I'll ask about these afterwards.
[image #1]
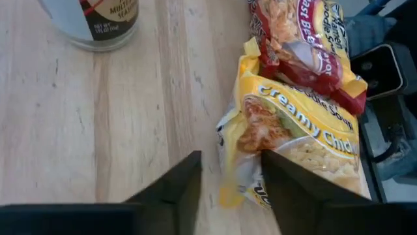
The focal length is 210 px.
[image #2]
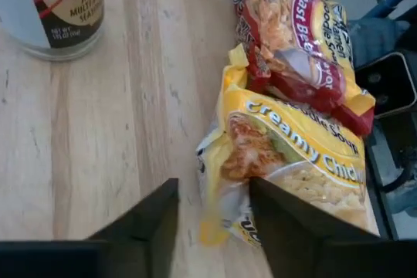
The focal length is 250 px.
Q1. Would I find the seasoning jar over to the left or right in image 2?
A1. left

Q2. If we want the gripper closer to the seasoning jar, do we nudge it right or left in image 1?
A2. left

